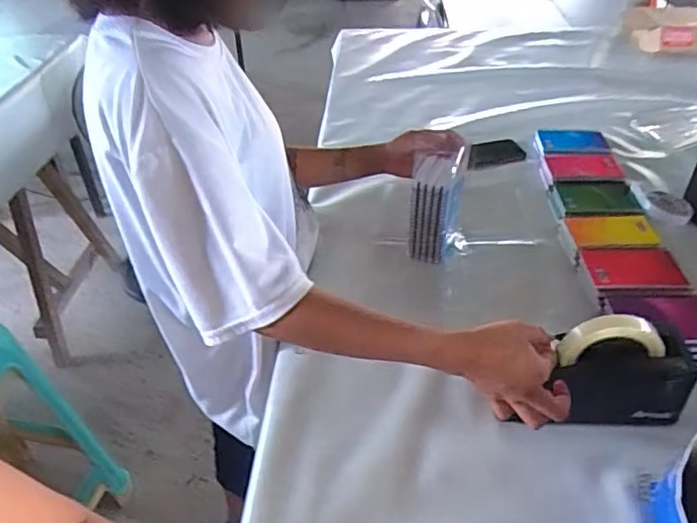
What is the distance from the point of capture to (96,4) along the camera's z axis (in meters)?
0.664

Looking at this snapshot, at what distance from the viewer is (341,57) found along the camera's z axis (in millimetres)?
2029

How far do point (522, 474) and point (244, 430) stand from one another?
17.91 inches

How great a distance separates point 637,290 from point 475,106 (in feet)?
2.515

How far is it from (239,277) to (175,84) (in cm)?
20.1

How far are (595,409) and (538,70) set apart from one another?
4.249ft

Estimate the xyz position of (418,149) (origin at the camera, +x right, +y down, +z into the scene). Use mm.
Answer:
(117, -185, 958)

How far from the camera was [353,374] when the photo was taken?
29.13 inches

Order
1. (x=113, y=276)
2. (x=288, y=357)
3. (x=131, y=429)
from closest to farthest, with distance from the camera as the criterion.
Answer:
(x=288, y=357) < (x=131, y=429) < (x=113, y=276)

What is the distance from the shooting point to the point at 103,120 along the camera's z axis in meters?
0.612

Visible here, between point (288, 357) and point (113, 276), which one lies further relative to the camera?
point (113, 276)

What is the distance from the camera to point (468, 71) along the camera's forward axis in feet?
5.487

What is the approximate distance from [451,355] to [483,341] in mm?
34

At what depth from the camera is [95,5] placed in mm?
666

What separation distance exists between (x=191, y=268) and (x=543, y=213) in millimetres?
677

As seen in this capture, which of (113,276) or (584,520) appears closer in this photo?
(584,520)

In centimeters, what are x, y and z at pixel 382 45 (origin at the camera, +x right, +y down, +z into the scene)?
(11.5, -73.5, 196.1)

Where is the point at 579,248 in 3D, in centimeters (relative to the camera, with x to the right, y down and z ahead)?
(37.5, -2.1, 92.6)

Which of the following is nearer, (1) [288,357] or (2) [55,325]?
(1) [288,357]

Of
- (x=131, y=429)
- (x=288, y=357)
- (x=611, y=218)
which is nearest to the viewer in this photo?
(x=288, y=357)

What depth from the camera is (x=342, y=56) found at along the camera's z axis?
2031 mm

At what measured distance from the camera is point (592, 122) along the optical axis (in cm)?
140.7

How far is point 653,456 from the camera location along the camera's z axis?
0.640m
